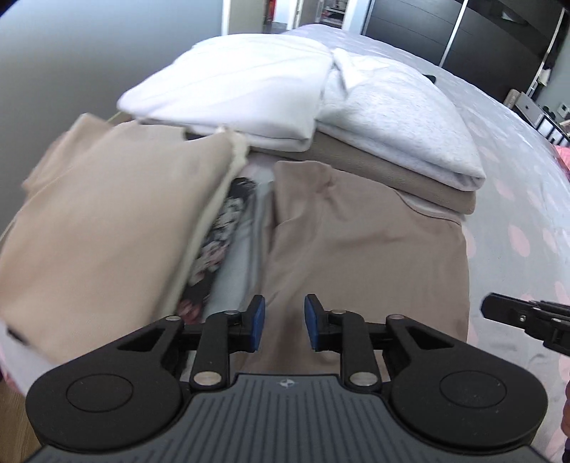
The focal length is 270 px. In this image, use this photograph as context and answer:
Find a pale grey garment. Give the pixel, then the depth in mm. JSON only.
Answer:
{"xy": [404, 119], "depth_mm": 282}

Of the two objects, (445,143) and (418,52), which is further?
(418,52)

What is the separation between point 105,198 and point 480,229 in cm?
47.7

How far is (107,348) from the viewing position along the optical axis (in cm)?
6.5

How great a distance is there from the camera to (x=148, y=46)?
3.210 feet

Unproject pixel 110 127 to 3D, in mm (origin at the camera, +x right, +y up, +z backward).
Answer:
(-201, 129, -237)

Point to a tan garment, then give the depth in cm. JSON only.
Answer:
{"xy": [363, 242], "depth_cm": 23.7}

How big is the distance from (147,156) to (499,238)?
50.5 centimetres

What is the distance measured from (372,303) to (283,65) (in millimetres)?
333

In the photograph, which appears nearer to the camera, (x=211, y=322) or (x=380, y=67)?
(x=211, y=322)

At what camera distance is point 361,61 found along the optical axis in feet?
1.209

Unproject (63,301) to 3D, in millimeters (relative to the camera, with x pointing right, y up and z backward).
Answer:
(-146, -41, -127)

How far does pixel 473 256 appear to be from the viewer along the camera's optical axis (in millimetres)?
306

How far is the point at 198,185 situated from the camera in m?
0.202

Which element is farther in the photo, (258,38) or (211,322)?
(258,38)

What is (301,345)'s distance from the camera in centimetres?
18.3

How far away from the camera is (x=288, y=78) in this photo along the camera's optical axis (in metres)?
0.307

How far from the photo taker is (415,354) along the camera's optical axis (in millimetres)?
67

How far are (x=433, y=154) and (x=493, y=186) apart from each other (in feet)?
0.975
